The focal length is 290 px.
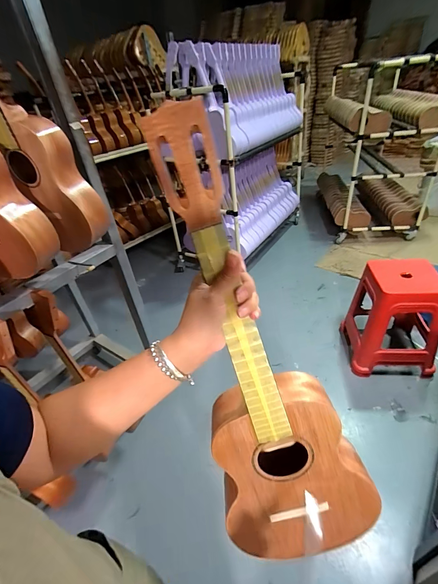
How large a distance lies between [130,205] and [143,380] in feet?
8.659

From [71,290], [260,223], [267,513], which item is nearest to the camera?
[267,513]

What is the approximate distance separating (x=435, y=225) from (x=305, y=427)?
263.0 cm

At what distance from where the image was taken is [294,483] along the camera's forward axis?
403mm

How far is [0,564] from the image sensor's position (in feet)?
0.484

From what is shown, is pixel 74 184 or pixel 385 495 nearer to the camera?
pixel 74 184

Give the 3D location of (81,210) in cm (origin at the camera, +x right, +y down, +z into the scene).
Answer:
(-31.4, -18.5, 66.1)

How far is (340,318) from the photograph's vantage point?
1.648m

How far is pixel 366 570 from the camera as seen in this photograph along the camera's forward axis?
882mm

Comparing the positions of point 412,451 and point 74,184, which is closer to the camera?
point 74,184

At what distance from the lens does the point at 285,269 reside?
2191mm

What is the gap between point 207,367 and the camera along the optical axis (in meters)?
1.343

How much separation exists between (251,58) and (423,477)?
2212mm

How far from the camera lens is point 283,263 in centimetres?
224.5

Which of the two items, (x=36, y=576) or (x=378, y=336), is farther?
(x=378, y=336)

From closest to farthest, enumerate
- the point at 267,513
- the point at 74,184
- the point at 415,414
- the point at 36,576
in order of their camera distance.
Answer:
the point at 36,576
the point at 267,513
the point at 74,184
the point at 415,414

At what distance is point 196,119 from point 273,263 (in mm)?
2026

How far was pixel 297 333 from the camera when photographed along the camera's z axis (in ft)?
5.452

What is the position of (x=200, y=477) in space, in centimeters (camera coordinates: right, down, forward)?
(-7.2, 72.9, 113.1)

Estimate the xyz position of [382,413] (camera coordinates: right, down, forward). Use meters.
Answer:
(0.705, 0.525, 1.235)

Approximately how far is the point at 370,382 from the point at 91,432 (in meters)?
1.425

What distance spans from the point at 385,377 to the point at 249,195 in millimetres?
1634

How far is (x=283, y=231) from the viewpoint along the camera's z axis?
2572 mm
